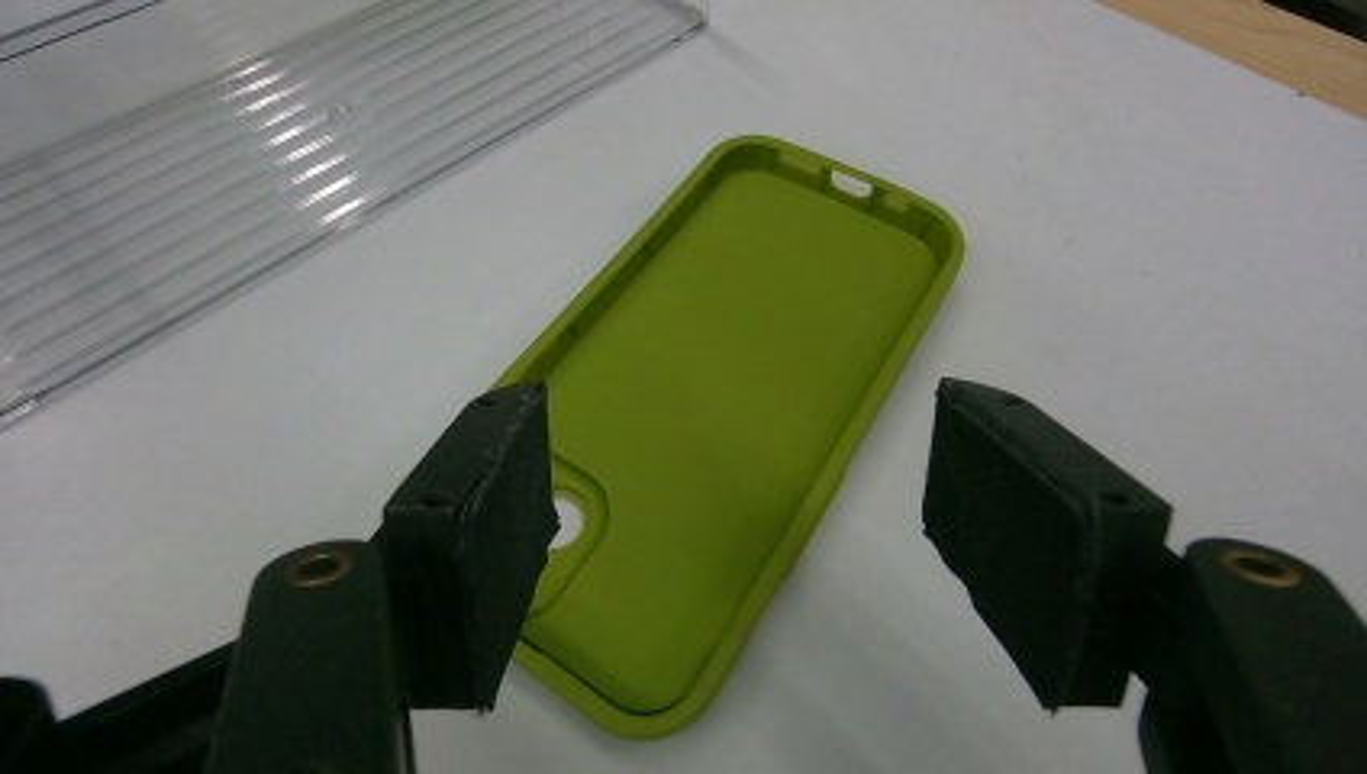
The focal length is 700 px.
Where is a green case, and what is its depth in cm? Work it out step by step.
Location: (720, 359)
Edge pixels: (540, 336), (826, 498)
Size in the image = √((826 - 540)² + (498 - 336)²) = 329 px
Real size ≈ 7.6 cm
Depth = focal length · real size / size in the image = 700 · 7.6 / 329 = 16.2 cm
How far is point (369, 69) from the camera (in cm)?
23.5
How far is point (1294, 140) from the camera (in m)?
0.227
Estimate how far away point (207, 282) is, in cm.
18.6
